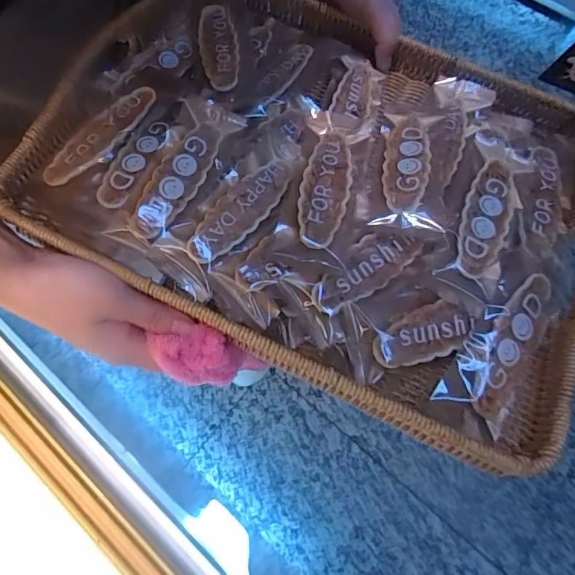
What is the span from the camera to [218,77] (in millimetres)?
360

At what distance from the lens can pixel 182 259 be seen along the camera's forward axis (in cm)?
31.5

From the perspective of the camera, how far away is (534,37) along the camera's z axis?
5.225 ft

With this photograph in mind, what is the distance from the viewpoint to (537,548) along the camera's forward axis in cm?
107.1

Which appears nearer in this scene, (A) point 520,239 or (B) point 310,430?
(A) point 520,239

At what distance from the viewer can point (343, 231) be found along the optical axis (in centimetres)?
32.4

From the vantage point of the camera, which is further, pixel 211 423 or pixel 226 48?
pixel 211 423

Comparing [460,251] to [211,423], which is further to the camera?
[211,423]

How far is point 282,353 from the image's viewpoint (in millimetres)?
297

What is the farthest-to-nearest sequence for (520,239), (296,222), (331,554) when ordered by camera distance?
1. (331,554)
2. (520,239)
3. (296,222)

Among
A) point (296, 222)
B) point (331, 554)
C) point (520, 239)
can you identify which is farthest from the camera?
point (331, 554)

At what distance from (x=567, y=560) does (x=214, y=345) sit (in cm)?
108.2

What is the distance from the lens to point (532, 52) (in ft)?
5.13

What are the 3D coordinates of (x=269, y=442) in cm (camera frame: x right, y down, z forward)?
(-4.6, 31.9, 107.7)

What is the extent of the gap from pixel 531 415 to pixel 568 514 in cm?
93.8

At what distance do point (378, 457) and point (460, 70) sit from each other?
86.0 cm

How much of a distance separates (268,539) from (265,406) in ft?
0.81

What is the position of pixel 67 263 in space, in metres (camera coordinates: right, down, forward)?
(-0.141, -0.017, 0.294)

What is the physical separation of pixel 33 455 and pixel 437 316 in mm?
370

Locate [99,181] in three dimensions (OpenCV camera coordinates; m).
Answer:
(-0.137, -0.078, 0.331)

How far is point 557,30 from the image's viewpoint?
1.63m

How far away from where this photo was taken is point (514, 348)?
325 mm

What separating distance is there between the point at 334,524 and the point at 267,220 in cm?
88.0
